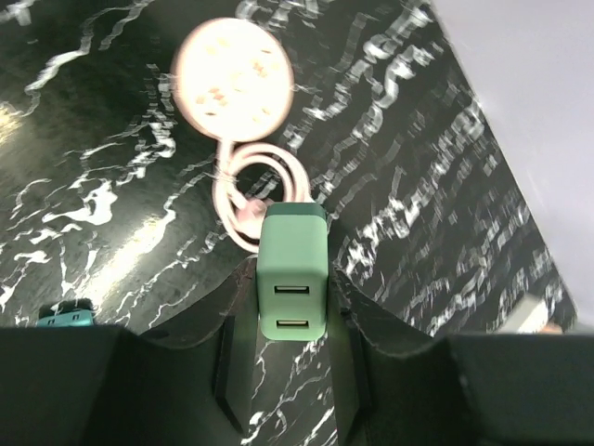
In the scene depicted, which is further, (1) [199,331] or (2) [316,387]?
(2) [316,387]

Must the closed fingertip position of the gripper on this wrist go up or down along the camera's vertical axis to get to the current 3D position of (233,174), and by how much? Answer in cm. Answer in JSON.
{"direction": "up", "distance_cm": 6.9}

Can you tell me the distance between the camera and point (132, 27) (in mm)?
292

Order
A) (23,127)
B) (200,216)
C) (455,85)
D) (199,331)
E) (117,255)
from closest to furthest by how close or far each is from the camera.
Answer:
(199,331) → (23,127) → (117,255) → (200,216) → (455,85)

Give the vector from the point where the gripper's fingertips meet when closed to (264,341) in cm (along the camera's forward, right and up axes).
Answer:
(27.0, -3.7, -11.4)

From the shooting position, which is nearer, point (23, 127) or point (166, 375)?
point (166, 375)

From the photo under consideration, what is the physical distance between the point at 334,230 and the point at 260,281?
311 mm

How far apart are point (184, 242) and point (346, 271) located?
0.670 feet

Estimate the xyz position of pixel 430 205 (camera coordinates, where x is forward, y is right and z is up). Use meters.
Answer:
(0.498, 0.182, 0.028)

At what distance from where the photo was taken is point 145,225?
331 mm

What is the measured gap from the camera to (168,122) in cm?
32.1

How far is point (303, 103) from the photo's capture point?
0.378 meters

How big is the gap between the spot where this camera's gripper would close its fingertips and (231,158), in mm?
218

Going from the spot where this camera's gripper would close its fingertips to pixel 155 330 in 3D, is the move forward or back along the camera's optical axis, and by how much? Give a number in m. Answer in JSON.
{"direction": "back", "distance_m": 0.072}

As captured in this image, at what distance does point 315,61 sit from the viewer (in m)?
0.373

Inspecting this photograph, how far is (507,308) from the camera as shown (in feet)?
2.126

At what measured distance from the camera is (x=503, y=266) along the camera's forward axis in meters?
0.615

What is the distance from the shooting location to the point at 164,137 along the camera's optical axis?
322 millimetres

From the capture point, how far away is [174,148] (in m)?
0.328

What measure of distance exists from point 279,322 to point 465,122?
46.4 centimetres

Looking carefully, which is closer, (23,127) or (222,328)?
(222,328)

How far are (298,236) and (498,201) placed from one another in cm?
53.6

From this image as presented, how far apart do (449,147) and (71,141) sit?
0.442 metres

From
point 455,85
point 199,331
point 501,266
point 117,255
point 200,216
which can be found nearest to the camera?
point 199,331

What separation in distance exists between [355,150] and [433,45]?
0.170 meters

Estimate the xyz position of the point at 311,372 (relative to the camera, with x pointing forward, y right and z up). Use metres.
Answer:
(0.464, 0.017, -0.187)

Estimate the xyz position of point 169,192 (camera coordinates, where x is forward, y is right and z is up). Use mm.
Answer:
(334, -119, 31)
